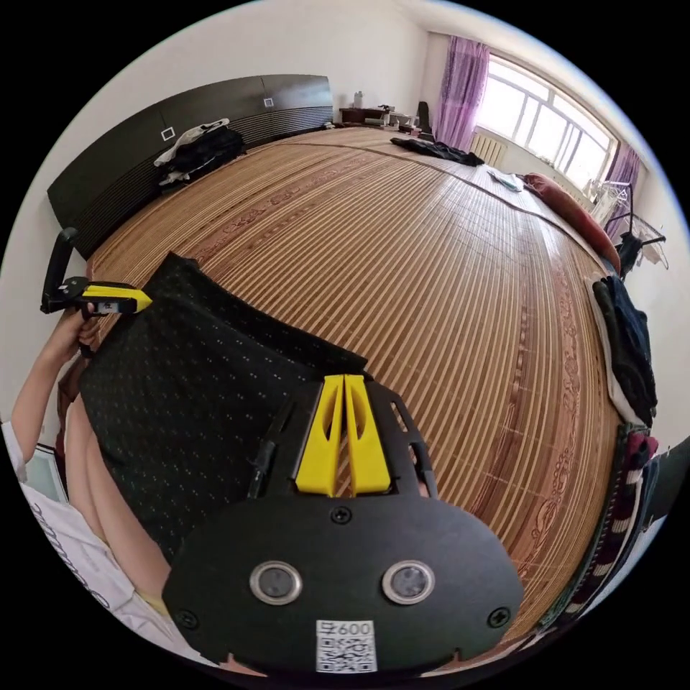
Could you estimate how far the spot at (259, 225) is from the camera?
301 mm.
Depth reading at the spot at (209, 198)?
398 mm.
Please give distance of the spot at (209, 198) from the spot at (259, 225).
322 mm.
So how far away from us is the spot at (503, 360) in this picture?
186 mm.
Determine whether the spot at (223, 191) is positioned at a distance of less than 200 mm from the camera.
No.
For the spot at (456, 244) and the spot at (461, 376), which is farther from the camera?
The spot at (456, 244).
